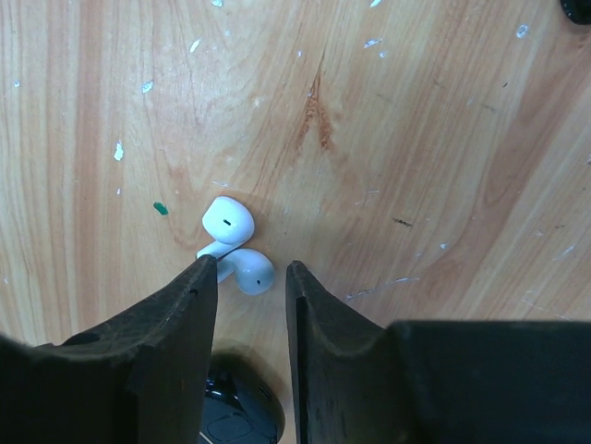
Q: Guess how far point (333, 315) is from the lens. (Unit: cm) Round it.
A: 9 cm
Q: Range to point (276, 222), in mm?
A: 145 mm
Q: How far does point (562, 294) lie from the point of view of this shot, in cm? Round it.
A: 15 cm
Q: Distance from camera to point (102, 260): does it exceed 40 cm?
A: No
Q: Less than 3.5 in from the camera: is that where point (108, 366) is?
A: Yes
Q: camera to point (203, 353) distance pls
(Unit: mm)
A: 118 mm
